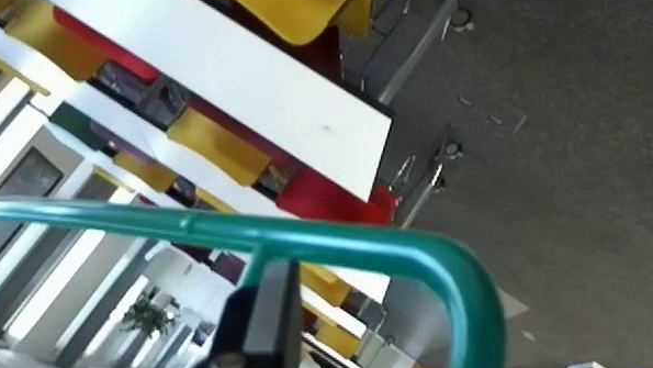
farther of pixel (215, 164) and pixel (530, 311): Pixel (530, 311)
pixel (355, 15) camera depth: 2.0m
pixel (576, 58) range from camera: 2.4m
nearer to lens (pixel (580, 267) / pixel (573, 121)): Pixel (573, 121)
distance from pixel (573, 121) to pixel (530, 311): 2.6m
